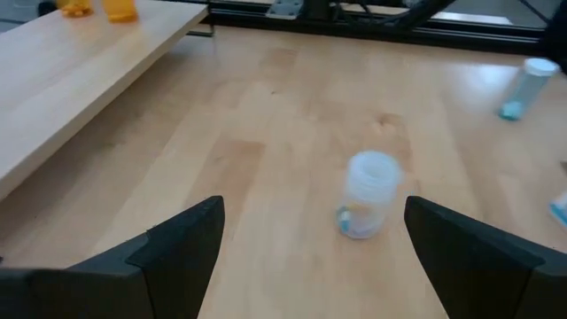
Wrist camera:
[INFO] the bottle at (375, 174) width, estimated: 31 mm
[INFO] range to the bottle at (375, 174): 176 mm
